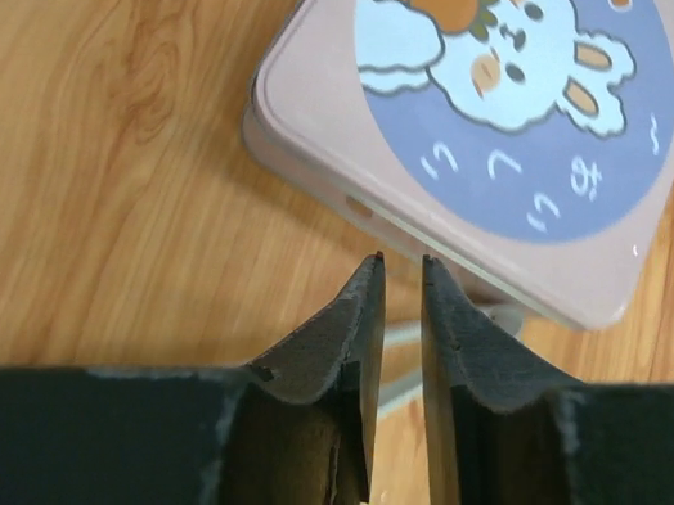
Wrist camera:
**Question:** Is the tin lid located at (490, 62) less than 30 cm from where the fingers end? Format: JSON
**Answer:** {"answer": true}

